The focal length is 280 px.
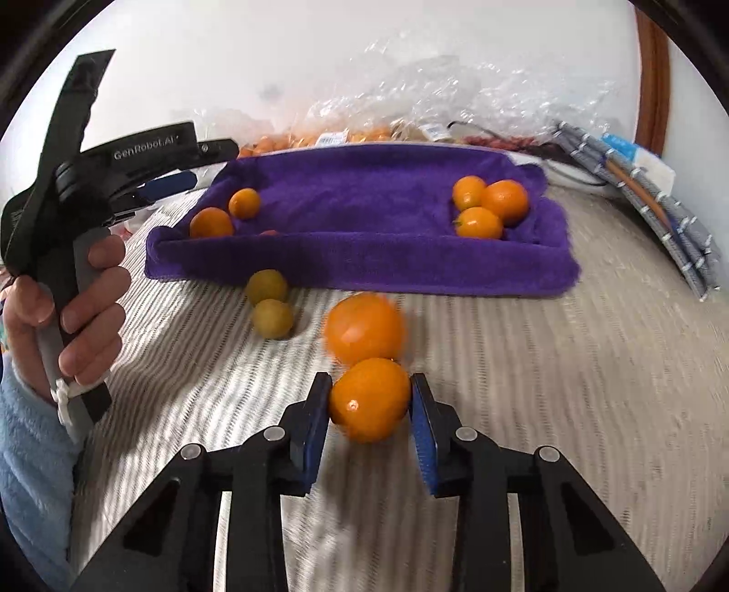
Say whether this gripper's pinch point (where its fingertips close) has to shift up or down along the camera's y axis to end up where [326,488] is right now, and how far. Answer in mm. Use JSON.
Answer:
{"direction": "down", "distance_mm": 41}

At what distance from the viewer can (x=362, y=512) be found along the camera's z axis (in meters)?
0.095

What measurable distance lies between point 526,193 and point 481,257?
88mm

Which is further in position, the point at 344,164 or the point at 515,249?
the point at 344,164

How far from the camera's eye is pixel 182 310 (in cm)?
18.8

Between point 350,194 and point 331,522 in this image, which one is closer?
point 331,522

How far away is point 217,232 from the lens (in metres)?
0.206

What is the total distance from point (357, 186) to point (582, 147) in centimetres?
30.6

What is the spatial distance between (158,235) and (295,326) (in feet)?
0.559

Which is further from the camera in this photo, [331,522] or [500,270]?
[500,270]

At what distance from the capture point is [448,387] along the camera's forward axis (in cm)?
13.2

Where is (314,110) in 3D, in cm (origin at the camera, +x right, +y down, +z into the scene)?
(-9.5, -34.2, 38.7)

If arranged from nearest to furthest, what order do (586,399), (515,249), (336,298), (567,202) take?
(586,399), (515,249), (336,298), (567,202)

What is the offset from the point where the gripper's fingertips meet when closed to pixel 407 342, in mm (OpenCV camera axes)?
(20, -18, 24)

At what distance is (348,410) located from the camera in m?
0.099

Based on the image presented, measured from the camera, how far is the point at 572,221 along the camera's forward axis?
0.231m

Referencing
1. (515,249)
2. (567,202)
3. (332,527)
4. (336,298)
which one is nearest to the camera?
(332,527)

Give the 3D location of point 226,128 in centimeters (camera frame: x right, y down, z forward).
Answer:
(-21.6, -27.3, 31.7)

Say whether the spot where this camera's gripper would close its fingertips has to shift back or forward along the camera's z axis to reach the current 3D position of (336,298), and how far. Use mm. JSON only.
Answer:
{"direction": "forward", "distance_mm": 50}

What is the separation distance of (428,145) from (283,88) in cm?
32.1

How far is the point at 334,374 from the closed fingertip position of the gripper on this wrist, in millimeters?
24

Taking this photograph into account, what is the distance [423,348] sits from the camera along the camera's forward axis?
14.9cm

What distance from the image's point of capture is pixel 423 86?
340 mm

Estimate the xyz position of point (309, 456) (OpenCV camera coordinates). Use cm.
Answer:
(-1.7, 4.1, 7.0)

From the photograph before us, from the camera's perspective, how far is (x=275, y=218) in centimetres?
25.2

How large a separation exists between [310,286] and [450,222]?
0.398 ft

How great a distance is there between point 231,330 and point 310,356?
0.204 ft
